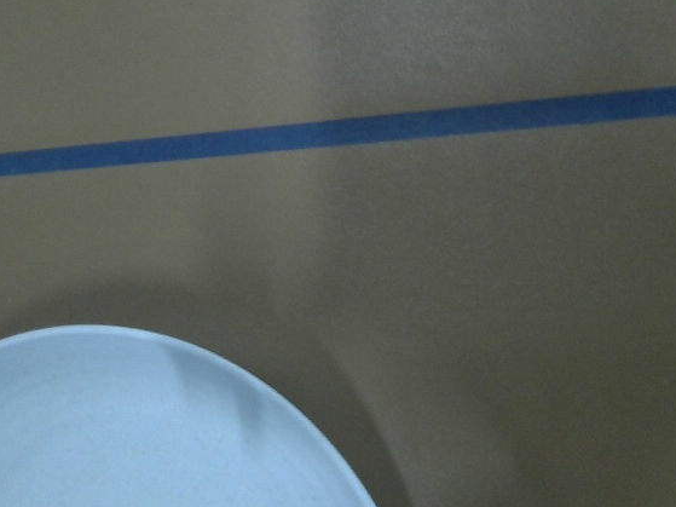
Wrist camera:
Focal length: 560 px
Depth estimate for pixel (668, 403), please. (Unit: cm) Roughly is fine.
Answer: 19
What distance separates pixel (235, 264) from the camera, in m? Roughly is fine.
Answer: 0.21
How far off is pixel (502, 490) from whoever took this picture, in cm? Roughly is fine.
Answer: 19
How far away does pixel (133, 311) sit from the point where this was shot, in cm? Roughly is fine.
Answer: 22
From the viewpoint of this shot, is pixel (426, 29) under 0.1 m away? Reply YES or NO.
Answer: NO
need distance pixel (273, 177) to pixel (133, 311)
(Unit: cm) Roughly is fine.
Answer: 8
